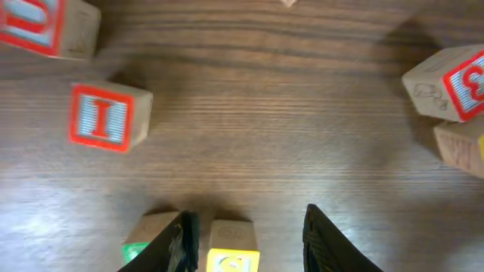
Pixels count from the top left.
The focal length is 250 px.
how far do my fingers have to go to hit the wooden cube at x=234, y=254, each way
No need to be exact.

The fingertips need to go 0 cm left, 5 cm down and 3 cm forward.

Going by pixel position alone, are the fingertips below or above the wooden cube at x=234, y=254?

The fingertips appear above the wooden cube at x=234, y=254 in the photo.

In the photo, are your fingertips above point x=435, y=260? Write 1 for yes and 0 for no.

1.

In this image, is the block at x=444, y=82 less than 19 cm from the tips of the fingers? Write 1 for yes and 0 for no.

1

